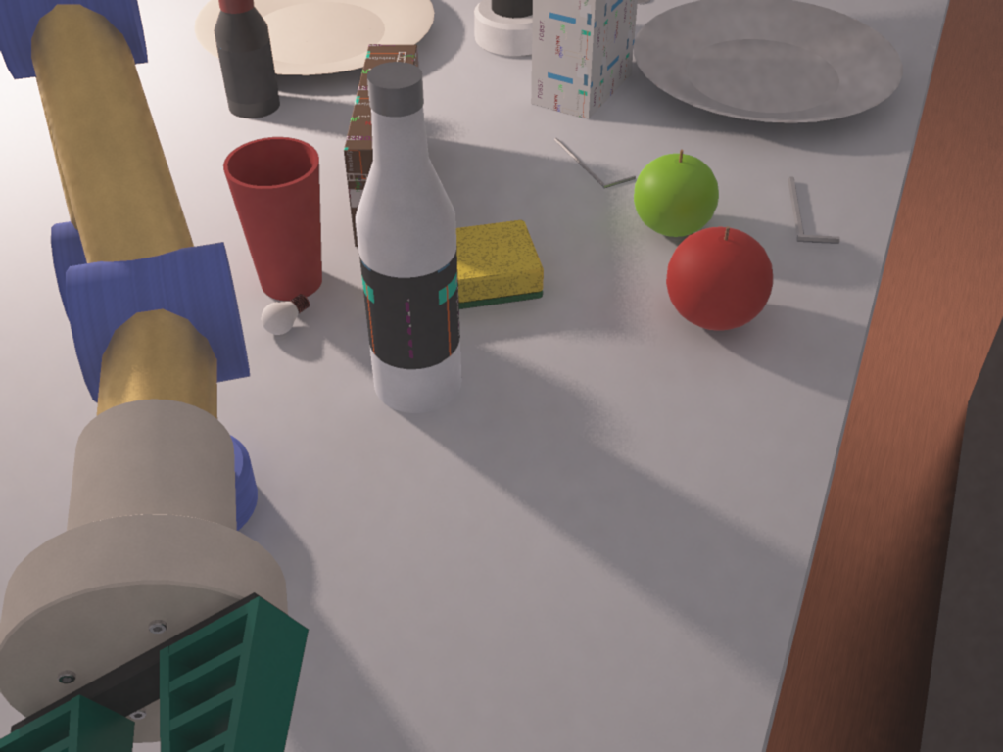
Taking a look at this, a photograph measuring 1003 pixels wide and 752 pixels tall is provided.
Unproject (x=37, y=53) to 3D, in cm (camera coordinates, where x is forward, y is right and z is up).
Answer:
(48.4, -20.4, 14.2)

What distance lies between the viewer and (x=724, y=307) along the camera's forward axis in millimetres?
753

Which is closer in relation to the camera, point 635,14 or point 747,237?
point 747,237

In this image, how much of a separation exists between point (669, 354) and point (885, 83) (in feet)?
1.378

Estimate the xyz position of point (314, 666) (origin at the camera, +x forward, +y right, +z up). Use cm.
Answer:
(59.5, -10.1, -15.7)

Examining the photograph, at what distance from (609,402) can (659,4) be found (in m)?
0.614

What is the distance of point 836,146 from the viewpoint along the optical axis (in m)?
0.974

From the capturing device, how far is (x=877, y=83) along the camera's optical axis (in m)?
1.020

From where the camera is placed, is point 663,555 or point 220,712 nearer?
point 220,712

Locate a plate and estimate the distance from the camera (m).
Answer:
(327, 30), 1.129 m

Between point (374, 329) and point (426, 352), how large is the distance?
0.117ft

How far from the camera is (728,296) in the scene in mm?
748

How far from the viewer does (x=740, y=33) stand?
111.7 centimetres

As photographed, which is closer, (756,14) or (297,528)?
(297,528)

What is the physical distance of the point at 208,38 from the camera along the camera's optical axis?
108.8 cm

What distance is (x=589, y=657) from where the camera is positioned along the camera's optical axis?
1.963 feet

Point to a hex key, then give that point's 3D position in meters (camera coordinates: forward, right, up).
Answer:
[799,220], at (0.883, 0.240, 0.125)

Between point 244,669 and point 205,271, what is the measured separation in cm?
18.2

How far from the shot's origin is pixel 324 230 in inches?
34.80
